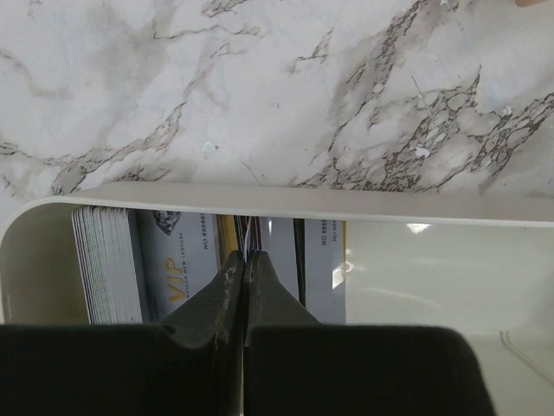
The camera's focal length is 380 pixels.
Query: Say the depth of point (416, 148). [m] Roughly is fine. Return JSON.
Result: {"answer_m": 0.23}
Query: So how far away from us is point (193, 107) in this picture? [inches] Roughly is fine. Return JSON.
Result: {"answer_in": 9}
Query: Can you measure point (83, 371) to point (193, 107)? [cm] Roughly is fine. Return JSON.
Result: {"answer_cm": 21}
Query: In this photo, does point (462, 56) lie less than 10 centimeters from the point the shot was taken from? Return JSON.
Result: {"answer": false}
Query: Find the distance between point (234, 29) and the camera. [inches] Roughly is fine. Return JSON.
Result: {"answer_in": 9}
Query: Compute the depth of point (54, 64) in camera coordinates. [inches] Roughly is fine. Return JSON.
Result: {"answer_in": 9}
